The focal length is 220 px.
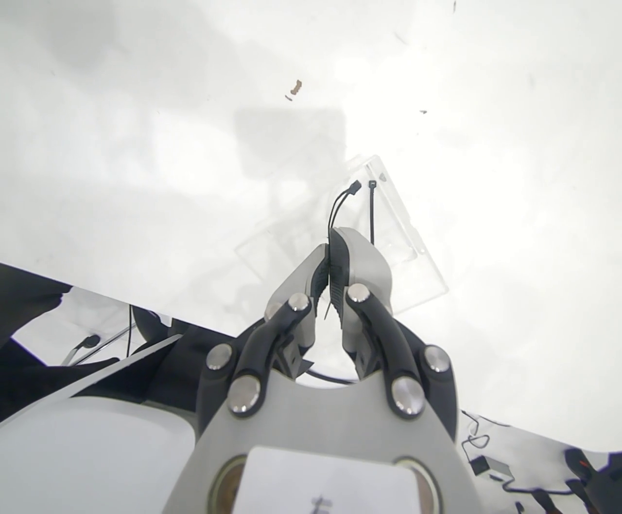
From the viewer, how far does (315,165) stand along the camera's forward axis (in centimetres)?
14.7

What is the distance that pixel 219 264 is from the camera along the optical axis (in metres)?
0.179

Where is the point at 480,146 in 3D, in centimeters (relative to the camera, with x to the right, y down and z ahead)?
(9.9, -6.1, 14.1)

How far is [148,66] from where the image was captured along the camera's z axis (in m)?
0.127

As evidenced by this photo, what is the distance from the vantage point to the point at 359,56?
123mm

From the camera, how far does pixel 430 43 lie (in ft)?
0.396

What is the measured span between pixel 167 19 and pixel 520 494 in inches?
122.56

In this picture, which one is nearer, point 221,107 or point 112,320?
point 221,107

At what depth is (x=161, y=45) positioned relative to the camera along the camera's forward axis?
0.403 feet

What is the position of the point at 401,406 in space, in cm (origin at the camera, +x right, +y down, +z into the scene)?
(1.8, 4.1, 5.3)

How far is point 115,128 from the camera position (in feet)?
0.459

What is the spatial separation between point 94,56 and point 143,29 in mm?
35

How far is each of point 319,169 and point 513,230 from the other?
152mm

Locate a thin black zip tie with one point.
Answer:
[372, 214]

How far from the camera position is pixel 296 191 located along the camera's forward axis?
15.4 centimetres

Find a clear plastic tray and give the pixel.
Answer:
(414, 252)

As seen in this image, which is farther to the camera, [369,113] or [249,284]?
[249,284]

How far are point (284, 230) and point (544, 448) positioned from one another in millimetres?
2450

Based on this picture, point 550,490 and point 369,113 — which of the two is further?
point 550,490
